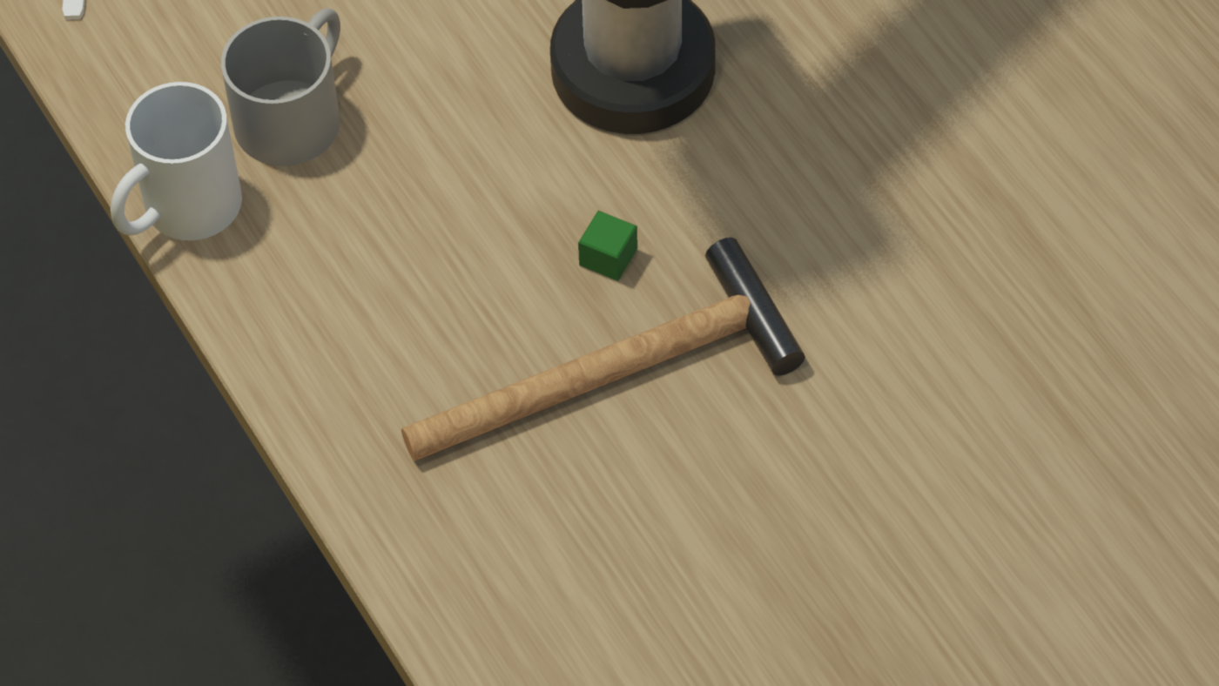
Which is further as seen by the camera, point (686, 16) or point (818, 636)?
point (686, 16)

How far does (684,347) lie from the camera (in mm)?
2258

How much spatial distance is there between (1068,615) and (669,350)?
34.2 centimetres

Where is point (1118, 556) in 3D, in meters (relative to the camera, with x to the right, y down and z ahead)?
(0.352, 0.148, 2.177)

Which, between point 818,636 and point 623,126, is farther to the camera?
point 623,126

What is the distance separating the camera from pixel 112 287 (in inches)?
131.68

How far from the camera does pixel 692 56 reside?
2.376m

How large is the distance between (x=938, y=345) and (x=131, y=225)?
0.593 m

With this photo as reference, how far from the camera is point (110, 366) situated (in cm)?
329.1

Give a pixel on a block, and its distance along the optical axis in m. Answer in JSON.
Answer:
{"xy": [608, 245], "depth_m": 2.286}

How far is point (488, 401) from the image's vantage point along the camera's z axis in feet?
7.296

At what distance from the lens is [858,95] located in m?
2.397

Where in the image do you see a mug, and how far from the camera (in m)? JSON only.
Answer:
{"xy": [283, 87], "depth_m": 2.405}

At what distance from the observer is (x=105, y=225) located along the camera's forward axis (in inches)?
133.40

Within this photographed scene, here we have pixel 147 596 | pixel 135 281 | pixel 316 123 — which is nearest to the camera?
pixel 316 123

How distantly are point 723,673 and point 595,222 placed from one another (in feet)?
1.193

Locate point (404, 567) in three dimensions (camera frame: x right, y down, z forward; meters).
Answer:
(-0.142, 0.156, 2.182)

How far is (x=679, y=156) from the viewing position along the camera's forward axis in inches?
93.26

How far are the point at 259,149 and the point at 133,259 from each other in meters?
1.037
